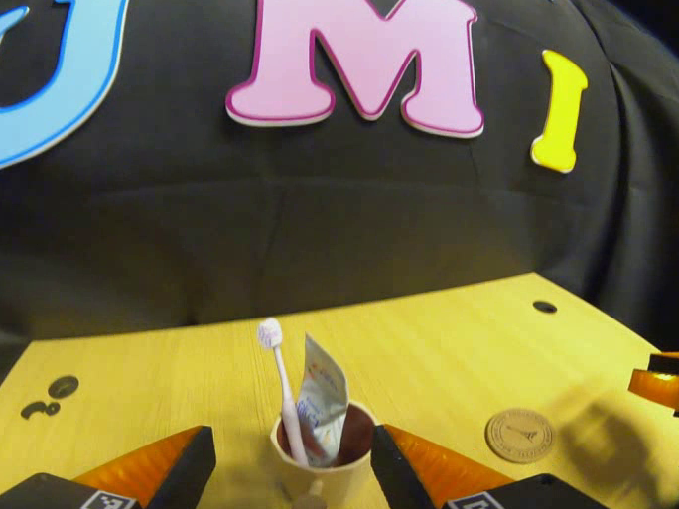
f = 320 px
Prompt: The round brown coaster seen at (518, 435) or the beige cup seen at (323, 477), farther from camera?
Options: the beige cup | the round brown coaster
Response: the round brown coaster

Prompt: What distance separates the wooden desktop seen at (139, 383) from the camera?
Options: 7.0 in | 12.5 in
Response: 12.5 in

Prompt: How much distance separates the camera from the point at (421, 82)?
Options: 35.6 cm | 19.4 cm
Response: 35.6 cm

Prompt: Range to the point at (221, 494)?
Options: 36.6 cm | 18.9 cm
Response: 18.9 cm

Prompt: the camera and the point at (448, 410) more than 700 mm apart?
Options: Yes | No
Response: No

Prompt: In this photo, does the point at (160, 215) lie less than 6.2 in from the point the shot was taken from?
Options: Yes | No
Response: No

